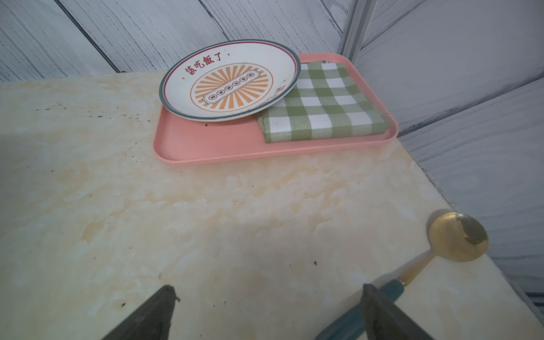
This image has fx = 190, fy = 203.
Is the salmon tray at (206, 144) beyond where the jaws end up after a 300 millimeters advance along their pointing direction? -> No
Before grasping the salmon tray at (206, 144), does the gripper need to go left? -> Yes
How much should the hand move up or down, in its own frame, to line up with the teal handle at (352, 323)? A rough figure will do. -> Down: 60 millimeters
How far ahead of the fingertips, in the direction they point, is the teal handle at (352, 323)? A rough figure will do. -> 17 millimeters
Given the wrist camera frame, should the end effector be moved up or down to point directly at the salmon tray at (206, 144)? -> Up
I need to line up with the teal handle at (352, 323). How far sideways? A rough figure will do. -> Right: 60 millimeters
